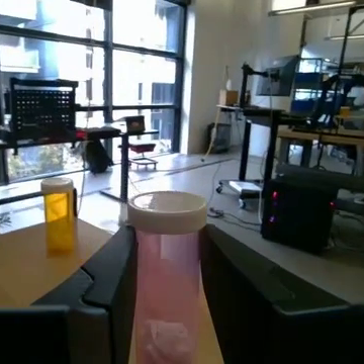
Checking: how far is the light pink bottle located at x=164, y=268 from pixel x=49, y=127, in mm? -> Approximately 2367 millimetres.
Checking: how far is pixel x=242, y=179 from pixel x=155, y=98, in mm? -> Approximately 2002 millimetres.
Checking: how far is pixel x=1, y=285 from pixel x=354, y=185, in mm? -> Approximately 2708 millimetres.
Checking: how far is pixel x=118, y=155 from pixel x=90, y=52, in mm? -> Approximately 1355 millimetres.
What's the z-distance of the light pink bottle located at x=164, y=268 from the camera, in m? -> Approximately 0.097 metres.
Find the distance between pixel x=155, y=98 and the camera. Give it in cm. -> It's about 500.6 centimetres away.
